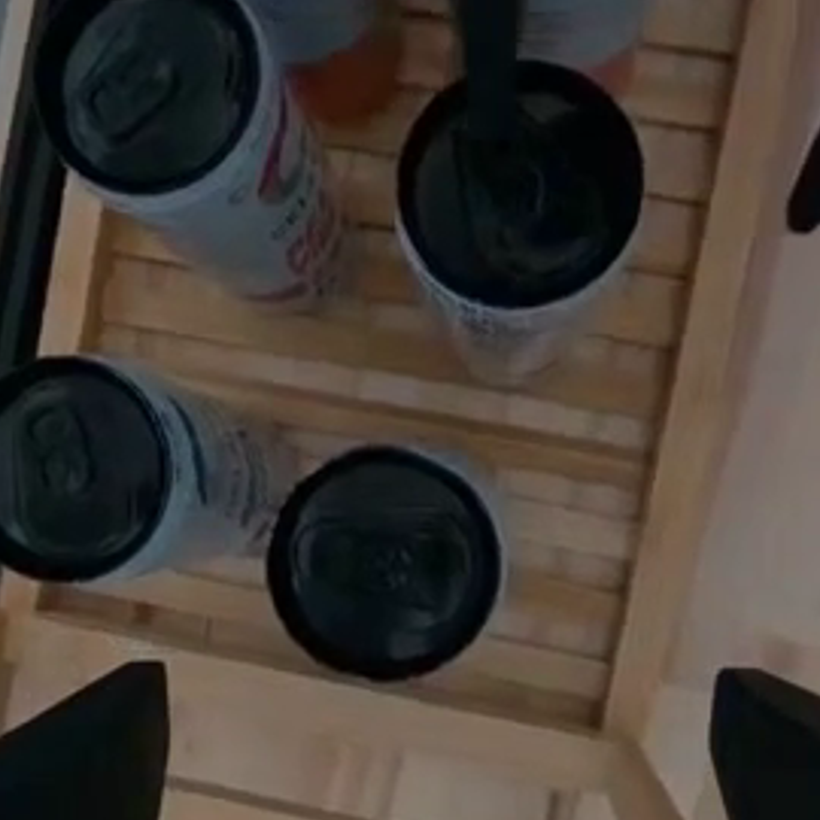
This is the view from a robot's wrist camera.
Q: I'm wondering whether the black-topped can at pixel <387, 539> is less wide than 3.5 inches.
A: yes
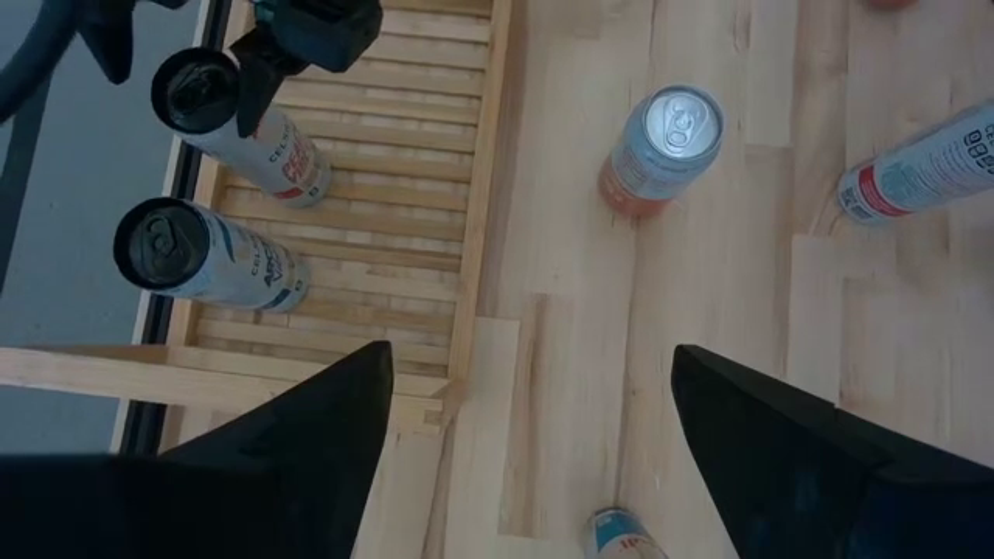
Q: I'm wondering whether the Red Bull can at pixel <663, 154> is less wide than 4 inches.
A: yes
